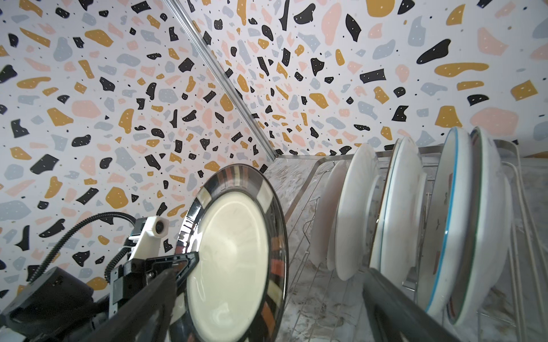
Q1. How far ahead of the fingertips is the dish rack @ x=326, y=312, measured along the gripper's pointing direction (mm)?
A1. 128

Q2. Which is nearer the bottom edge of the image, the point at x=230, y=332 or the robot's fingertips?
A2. the point at x=230, y=332

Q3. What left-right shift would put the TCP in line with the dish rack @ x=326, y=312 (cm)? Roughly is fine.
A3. right: 10

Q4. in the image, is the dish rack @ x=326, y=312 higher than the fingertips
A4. no

